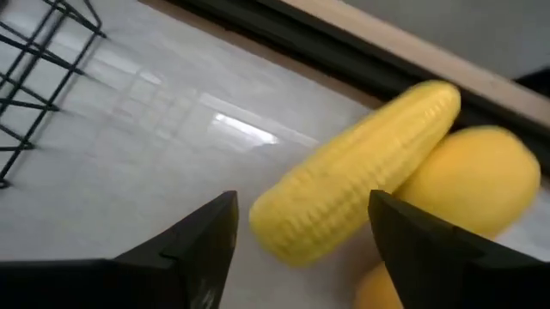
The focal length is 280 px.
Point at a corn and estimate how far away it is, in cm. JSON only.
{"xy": [308, 214], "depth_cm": 11.8}
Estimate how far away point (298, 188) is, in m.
0.123
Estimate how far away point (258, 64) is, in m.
0.178
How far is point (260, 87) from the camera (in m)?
0.177
